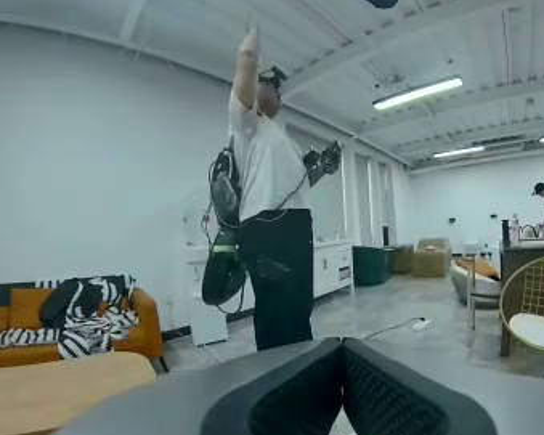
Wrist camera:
Depth estimate for point x=225, y=135, please. I need it in meters.

2.78 metres.

Depth estimate for point x=312, y=65, please. I need it in meters.

2.59 metres.

Depth estimate for point x=209, y=124, please. I need it in meters.

2.67 metres.

